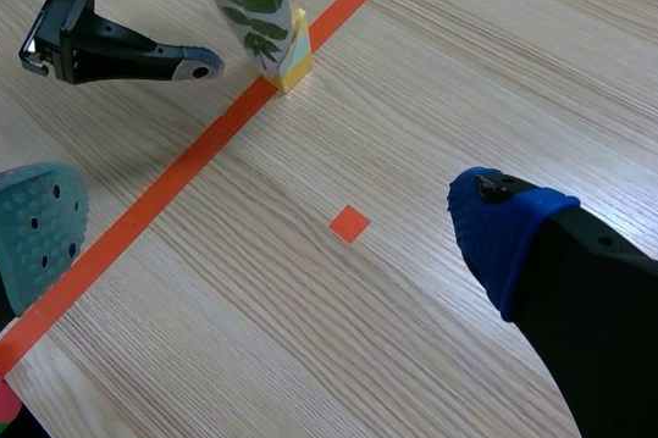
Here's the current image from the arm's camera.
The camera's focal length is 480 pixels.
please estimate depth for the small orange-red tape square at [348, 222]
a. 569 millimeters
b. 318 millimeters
b. 318 millimeters
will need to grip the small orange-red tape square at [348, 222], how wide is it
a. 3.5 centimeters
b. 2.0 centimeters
b. 2.0 centimeters
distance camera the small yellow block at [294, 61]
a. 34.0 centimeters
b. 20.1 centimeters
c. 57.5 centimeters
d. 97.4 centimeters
a. 34.0 centimeters
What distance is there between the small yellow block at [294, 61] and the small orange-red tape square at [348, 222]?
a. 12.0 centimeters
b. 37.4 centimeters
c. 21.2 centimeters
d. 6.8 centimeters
a. 12.0 centimeters
